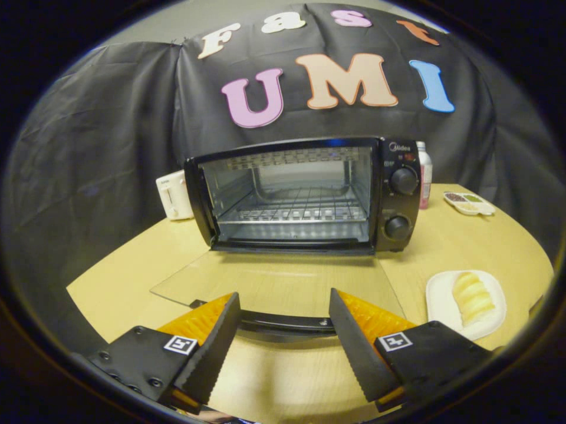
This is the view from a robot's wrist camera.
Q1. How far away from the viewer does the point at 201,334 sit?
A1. about 7.4 cm

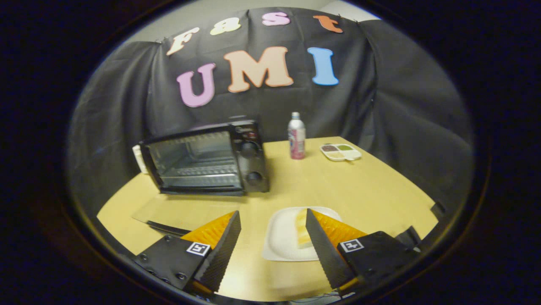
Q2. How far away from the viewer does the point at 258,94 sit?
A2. about 65.0 cm

